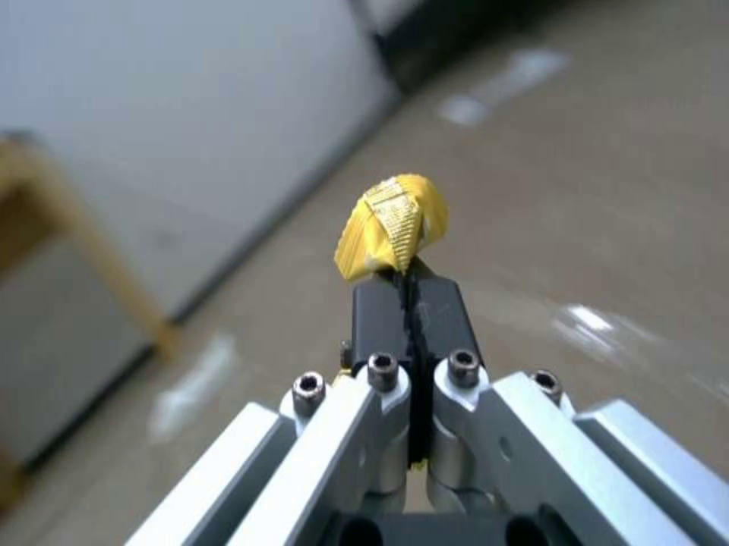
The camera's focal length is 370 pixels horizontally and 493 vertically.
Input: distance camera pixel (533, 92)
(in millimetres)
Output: 1014 mm.
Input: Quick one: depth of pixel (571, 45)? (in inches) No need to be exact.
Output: 42 in.
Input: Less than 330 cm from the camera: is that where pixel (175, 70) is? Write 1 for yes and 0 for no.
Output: 1
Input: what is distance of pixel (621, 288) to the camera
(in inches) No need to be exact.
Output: 17 in.
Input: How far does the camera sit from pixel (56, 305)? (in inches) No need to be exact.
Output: 68 in.
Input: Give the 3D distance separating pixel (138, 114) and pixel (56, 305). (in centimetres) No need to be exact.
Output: 77 cm.
